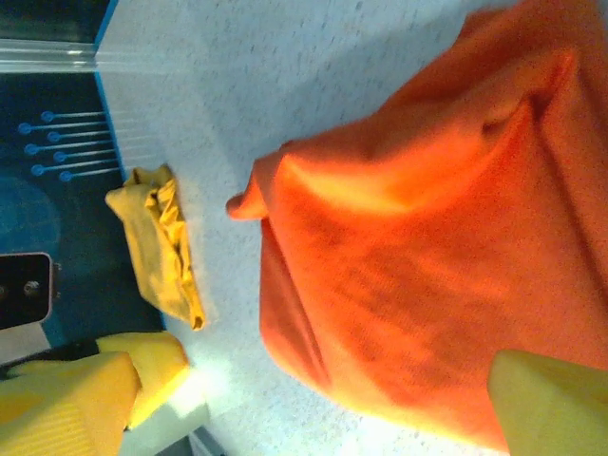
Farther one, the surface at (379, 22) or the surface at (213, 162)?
the surface at (213, 162)
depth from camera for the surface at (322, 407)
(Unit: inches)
~13.2 inches
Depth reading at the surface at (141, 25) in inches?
~17.6 inches
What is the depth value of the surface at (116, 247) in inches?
~29.1 inches
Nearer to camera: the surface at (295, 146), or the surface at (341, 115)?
the surface at (295, 146)
